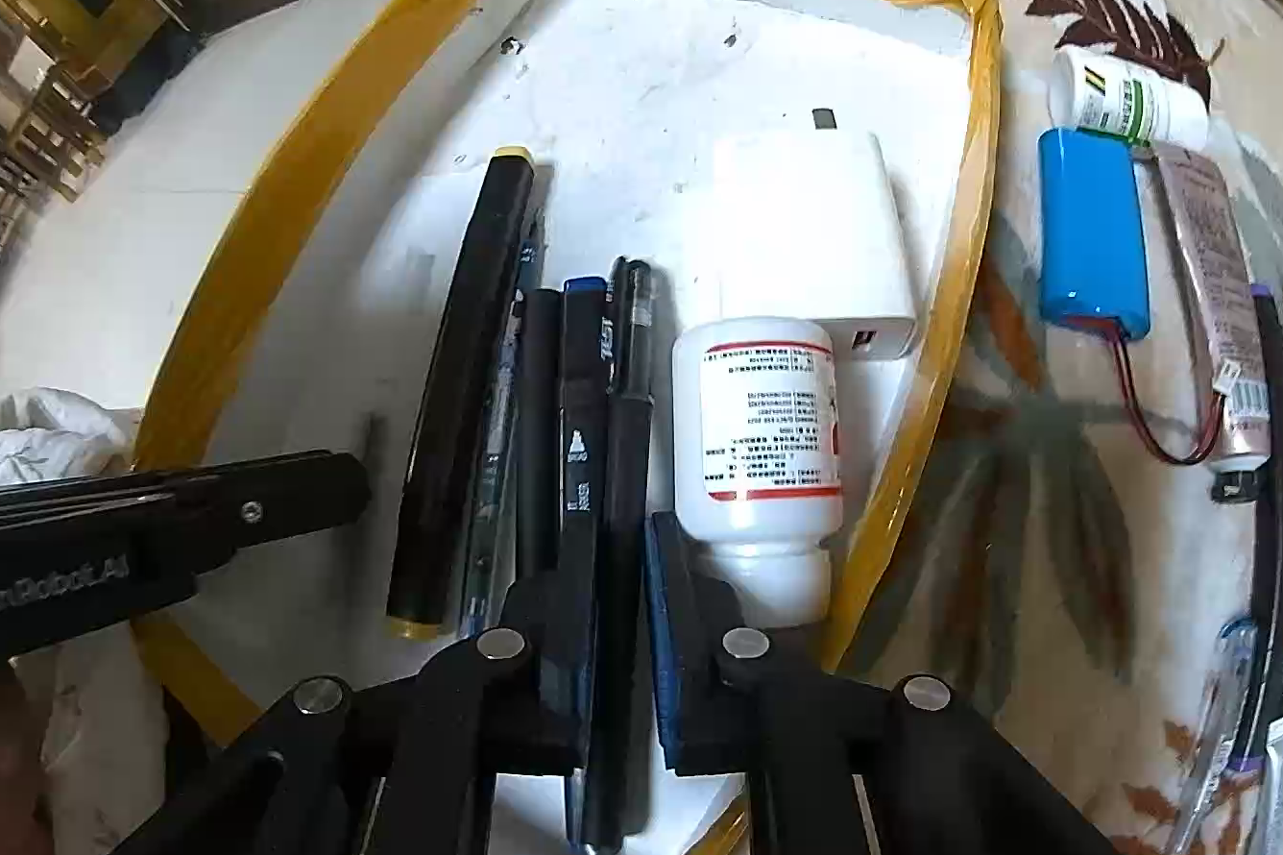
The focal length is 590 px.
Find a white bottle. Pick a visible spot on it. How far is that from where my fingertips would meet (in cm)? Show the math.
Where the fingertips would meet: at (619, 555), depth ≈ 12.9 cm
White bottle: at (757, 424), depth ≈ 11.0 cm
Ahead = object depth - fingertip depth = 11.0 - 12.9 = -1.9 cm
Right of the fingertips ≈ 2.6 cm
Down from the fingertips ≈ -3.0 cm
Total distance = √(ahead² + right² + down²) = √((-1.9)² + 2.6² + (-3.0)²) = 4.4 cm
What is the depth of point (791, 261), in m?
0.128
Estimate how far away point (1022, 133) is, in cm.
15.0
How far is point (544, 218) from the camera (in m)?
0.177
